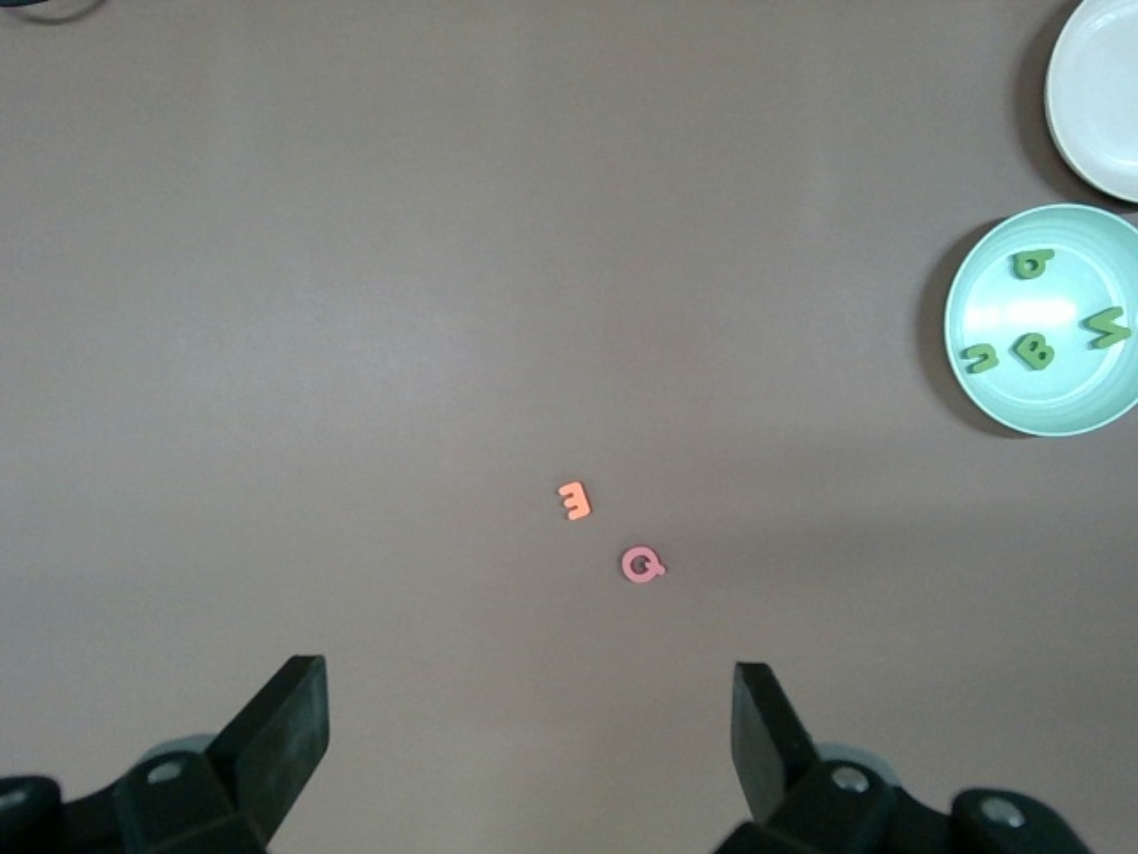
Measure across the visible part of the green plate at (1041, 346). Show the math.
Physical size ≈ 19.5 cm
Edges: (1041, 209), (1041, 435)
Apparent size = 435 - 209 = 226 px
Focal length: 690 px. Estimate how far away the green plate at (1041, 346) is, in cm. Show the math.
Depth = focal length × physical size / apparent size = 690 × 19.5 / 226 = 59.5 cm
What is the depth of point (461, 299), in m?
0.618
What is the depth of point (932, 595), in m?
0.632
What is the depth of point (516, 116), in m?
0.607
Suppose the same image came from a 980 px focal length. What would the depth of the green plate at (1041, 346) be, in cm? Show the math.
Depth = focal length × physical size / apparent size = 980 × 19.5 / 226 = 84.6 cm
